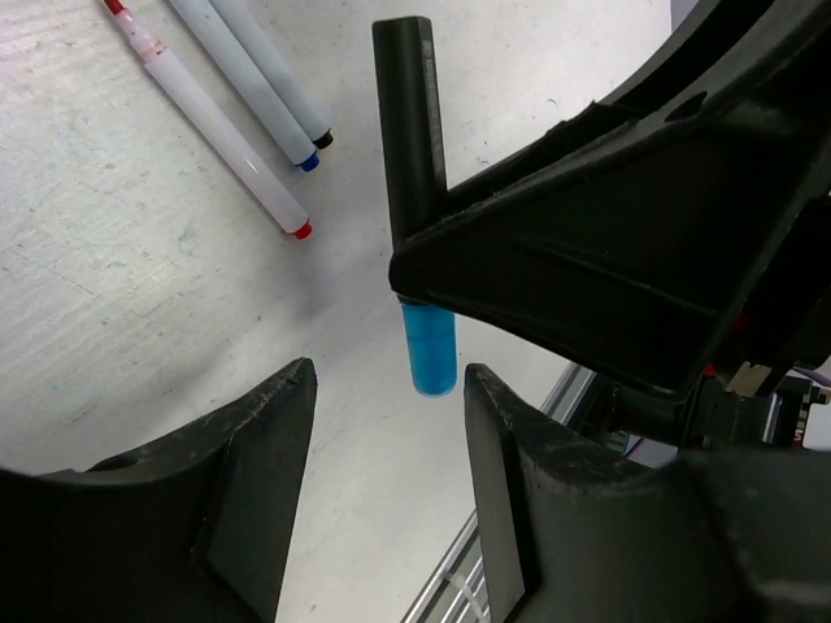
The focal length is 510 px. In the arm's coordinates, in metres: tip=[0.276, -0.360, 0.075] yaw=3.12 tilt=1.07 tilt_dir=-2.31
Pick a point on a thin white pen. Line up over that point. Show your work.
Thin white pen: at (165, 68)
Where the gripper would land: (267, 345)
Gap right in the image ≈ -0.034 m
Gap up in the image ≈ 0.087 m
Image right, in the arm's axes = (cos(yaw), sin(yaw)) = (cos(3.12), sin(3.12)) = (-1.000, 0.022)
Image up, in the arm's axes = (-sin(yaw), cos(yaw)) = (-0.022, -1.000)
Move = gap right × image right + gap up × image up = -0.034 × (-1.000, 0.022) + 0.087 × (-0.022, -1.000) = (0.032, -0.088) m
New position = tip + move = (0.276, -0.360) + (0.032, -0.088) = (0.308, -0.448) m
Length of the move = √(0.032² + (-0.088)²) = 0.094 m
Lined up before moving (within 0.02 m)? 0.094 ≥ 0.02, so no
